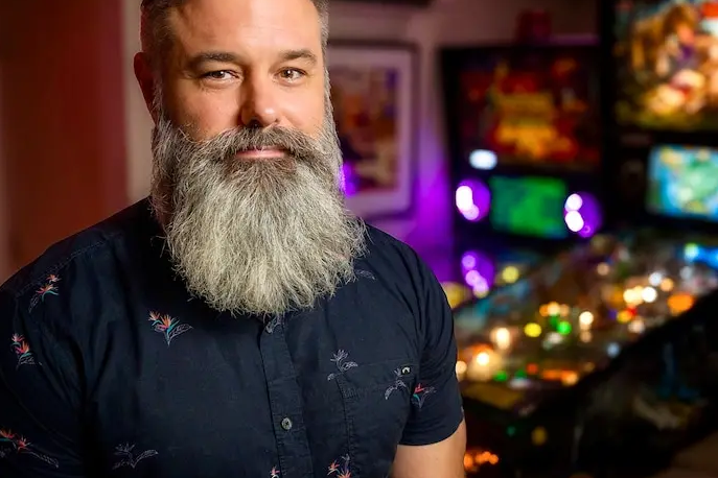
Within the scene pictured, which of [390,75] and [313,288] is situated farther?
[390,75]

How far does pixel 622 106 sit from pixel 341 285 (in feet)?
7.44

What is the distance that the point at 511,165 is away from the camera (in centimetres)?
387

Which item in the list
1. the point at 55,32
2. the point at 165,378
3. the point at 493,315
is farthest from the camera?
the point at 55,32

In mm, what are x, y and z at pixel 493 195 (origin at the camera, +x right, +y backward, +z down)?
(685, -4000, -221)

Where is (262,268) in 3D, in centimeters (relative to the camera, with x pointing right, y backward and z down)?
(-15, -123, 5)

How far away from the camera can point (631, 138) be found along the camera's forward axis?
126 inches

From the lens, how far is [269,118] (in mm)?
1156

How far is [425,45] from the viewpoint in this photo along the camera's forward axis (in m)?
4.20

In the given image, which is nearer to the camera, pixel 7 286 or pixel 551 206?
pixel 7 286

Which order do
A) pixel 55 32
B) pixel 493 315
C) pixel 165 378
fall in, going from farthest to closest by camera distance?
1. pixel 55 32
2. pixel 493 315
3. pixel 165 378

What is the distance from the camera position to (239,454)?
114 cm

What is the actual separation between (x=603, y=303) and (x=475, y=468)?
0.86 metres

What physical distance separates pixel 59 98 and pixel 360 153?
1.43m

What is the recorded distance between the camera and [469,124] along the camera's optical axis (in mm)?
4091

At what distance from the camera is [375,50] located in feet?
12.7

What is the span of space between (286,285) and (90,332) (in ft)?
0.97

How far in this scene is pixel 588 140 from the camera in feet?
11.7

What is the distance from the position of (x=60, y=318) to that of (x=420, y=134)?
332cm

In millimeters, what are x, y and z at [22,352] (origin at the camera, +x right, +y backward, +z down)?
(-457, -1079, 154)

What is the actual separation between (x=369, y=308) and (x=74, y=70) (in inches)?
100

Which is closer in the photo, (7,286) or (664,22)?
(7,286)

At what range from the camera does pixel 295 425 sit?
3.88 ft
